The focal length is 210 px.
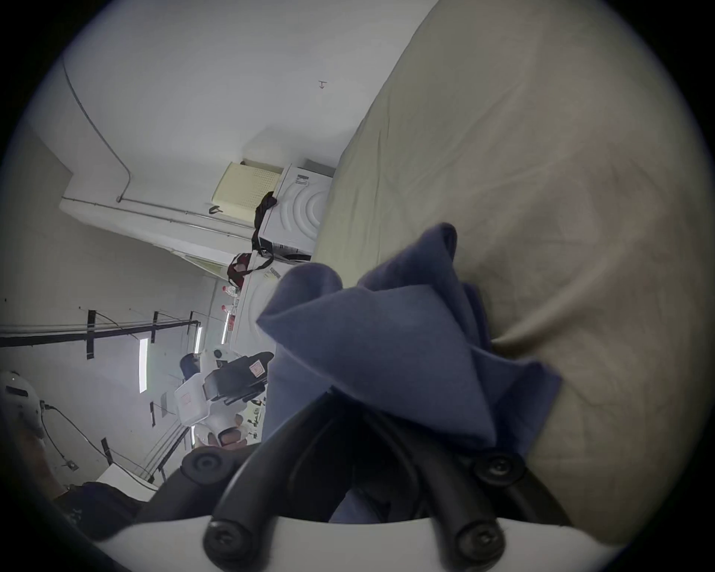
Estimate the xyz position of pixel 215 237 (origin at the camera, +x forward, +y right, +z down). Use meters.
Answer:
(1.786, -1.435, -0.497)

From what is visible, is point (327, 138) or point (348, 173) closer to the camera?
point (348, 173)

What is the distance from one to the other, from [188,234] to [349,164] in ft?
6.613

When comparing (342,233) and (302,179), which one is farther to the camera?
(302,179)

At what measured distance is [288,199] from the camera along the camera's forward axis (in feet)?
3.886

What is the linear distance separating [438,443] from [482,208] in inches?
3.65

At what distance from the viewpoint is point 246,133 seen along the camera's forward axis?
3.478 feet

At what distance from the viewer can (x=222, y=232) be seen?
181.1cm

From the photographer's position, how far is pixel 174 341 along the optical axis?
132.08 inches

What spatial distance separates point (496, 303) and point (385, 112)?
17.20 inches

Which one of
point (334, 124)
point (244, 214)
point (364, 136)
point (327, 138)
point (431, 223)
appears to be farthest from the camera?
point (244, 214)

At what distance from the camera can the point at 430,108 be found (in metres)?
0.142

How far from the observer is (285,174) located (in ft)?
3.947

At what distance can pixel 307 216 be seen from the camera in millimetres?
1209

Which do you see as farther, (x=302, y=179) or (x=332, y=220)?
(x=302, y=179)

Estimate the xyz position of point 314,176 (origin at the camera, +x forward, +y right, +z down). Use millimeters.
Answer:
(1263, -288, -725)

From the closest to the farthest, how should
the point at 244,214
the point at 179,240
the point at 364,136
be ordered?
the point at 364,136, the point at 244,214, the point at 179,240

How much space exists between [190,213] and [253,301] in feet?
5.259

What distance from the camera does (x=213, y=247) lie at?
1.774m

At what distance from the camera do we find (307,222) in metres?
1.206

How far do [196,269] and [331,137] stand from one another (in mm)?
4437

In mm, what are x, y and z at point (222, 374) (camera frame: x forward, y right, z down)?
(209, -164, 107)

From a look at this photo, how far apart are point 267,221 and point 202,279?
4050 mm
